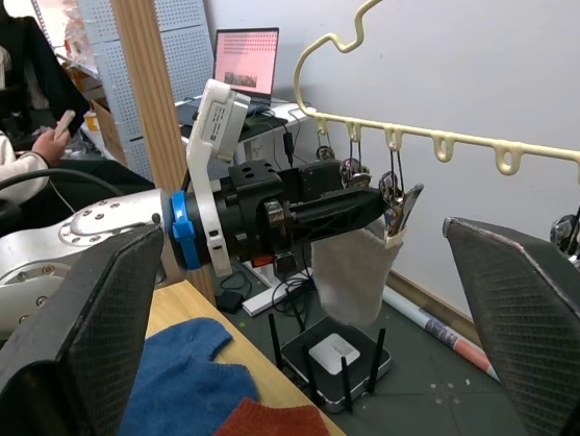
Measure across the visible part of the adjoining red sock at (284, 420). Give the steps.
Real span ~ 7.9 cm
Edges: (226, 420), (322, 420)
Span in the image = 322 - 226 = 96 px
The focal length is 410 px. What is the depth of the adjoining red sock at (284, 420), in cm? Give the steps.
Depth = focal length * real span / span in the image = 410 * 7.9 / 96 = 33.7 cm
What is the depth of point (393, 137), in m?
0.237
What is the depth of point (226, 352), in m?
0.412
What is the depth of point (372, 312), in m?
0.332
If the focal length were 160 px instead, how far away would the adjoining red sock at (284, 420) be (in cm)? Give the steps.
Depth = focal length * real span / span in the image = 160 * 7.9 / 96 = 13.2 cm
